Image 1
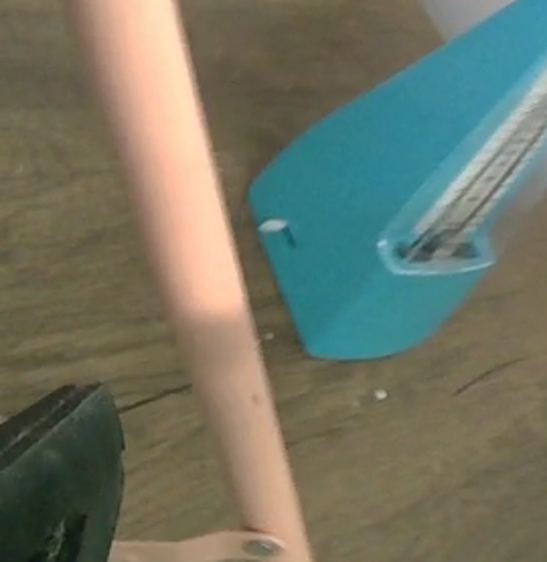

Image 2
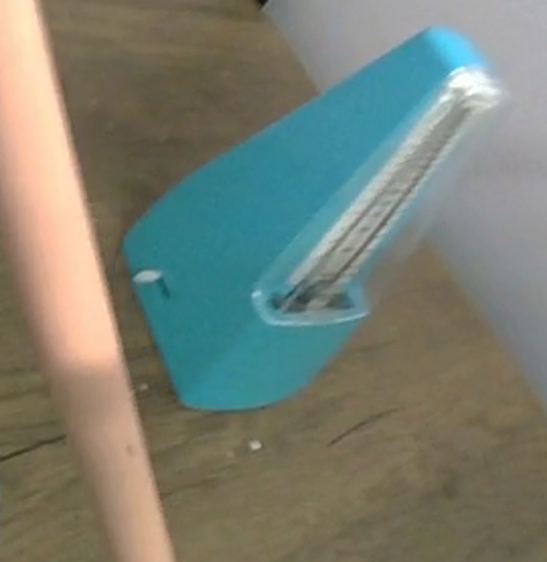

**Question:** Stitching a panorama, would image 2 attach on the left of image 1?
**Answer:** no

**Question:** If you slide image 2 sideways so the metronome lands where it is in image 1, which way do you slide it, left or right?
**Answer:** right

